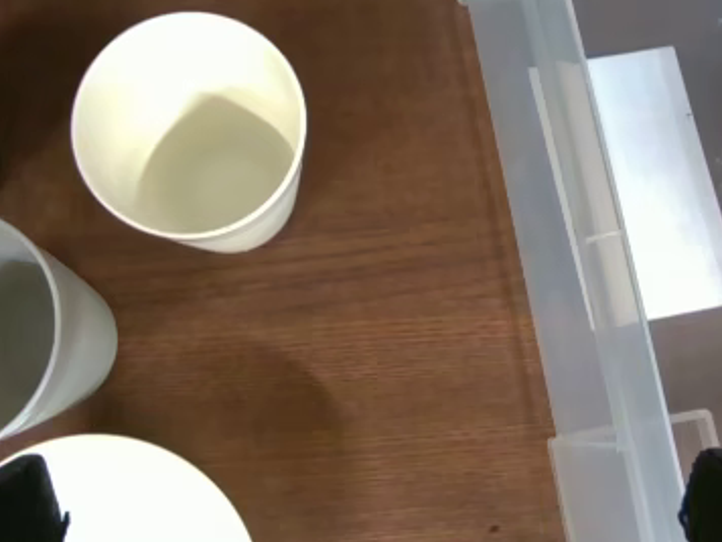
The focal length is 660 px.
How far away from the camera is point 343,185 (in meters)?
0.297

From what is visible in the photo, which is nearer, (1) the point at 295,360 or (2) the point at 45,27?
(1) the point at 295,360

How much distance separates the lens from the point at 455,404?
0.281m

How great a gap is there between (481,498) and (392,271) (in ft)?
0.337

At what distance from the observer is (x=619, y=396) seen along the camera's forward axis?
155 millimetres

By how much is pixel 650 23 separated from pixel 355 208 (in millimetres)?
168

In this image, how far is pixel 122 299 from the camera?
288 mm

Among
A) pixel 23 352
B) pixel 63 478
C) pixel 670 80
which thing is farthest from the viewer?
pixel 670 80

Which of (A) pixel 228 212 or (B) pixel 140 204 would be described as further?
(A) pixel 228 212

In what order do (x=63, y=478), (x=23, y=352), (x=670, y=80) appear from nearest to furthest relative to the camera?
1. (x=63, y=478)
2. (x=23, y=352)
3. (x=670, y=80)

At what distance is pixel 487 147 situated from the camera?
0.987 feet

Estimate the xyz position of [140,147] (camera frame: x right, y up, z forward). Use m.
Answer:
(-0.087, 0.049, 0.261)

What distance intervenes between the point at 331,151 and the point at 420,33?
7.3cm

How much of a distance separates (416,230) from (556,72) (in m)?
0.134

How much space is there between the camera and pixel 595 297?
0.533 ft

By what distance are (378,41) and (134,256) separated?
0.490 ft

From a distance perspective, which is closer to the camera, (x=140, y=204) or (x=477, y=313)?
(x=140, y=204)

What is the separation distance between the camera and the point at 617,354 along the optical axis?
155 millimetres

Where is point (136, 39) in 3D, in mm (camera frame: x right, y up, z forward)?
(-75, 78, 221)

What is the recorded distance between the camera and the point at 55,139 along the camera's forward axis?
0.300 m

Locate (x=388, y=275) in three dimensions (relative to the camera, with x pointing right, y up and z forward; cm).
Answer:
(1.2, -0.2, 29.1)

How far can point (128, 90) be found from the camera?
0.237 metres

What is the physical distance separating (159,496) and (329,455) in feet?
0.225
